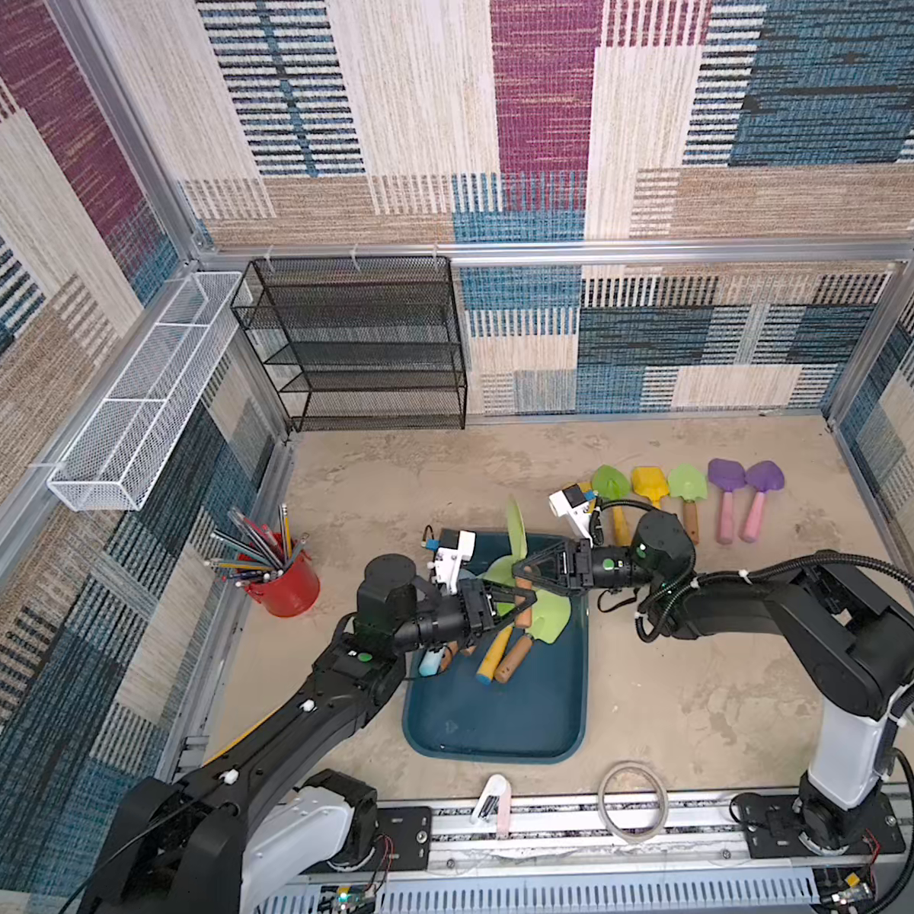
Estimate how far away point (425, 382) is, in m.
1.18
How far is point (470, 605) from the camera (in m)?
0.69
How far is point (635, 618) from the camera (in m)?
0.74
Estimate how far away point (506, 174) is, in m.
0.87
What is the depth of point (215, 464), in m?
1.02
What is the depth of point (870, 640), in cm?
51.5
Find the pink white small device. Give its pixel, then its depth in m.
(493, 811), 0.757 m
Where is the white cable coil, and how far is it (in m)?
(630, 840), 0.743 m
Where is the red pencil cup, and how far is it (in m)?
(302, 579), 0.981 m
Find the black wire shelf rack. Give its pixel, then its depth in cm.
(340, 341), 111.0 cm
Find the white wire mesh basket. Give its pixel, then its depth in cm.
(117, 458), 71.8 cm
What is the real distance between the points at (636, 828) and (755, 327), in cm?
87.7
